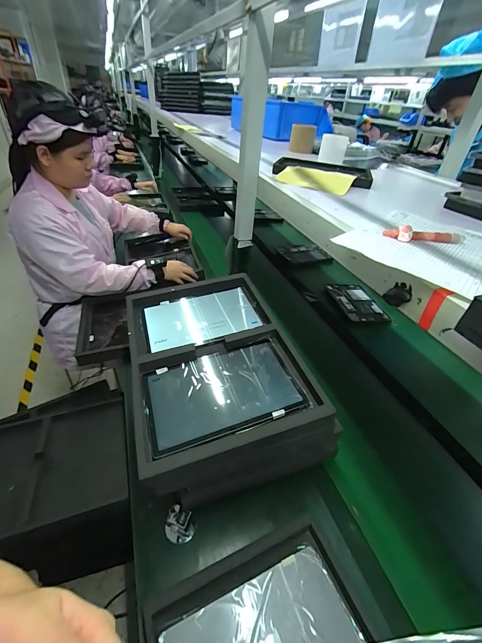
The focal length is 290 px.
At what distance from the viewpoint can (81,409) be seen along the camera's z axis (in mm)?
843

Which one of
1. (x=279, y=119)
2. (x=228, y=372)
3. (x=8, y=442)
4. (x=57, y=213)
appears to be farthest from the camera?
(x=279, y=119)

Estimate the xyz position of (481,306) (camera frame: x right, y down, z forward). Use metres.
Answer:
(0.203, -0.013, 0.248)

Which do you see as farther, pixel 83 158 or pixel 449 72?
pixel 449 72

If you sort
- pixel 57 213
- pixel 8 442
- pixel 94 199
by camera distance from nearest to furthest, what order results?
pixel 8 442, pixel 57 213, pixel 94 199

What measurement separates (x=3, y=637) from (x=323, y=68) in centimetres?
252.2

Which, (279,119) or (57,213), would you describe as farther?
(279,119)

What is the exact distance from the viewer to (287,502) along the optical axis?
1.868 ft

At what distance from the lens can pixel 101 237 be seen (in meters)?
1.123

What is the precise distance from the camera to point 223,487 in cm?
49.4

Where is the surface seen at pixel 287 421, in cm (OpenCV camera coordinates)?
(7.0, 15.0, 44.3)

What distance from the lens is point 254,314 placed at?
668 millimetres

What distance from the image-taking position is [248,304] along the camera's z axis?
0.690 metres

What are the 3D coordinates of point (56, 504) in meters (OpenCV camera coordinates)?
(-0.403, 0.400, 0.645)

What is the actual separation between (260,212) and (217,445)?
68.03 inches

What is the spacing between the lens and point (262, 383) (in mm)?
512

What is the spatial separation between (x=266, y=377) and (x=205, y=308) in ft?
0.851

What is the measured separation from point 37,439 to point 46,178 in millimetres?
844

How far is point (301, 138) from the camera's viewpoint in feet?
3.848

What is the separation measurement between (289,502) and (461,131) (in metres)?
1.212

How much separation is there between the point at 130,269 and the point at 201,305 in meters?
0.453

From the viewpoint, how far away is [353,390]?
38.00 inches

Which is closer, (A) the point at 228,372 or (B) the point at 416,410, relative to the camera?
(A) the point at 228,372
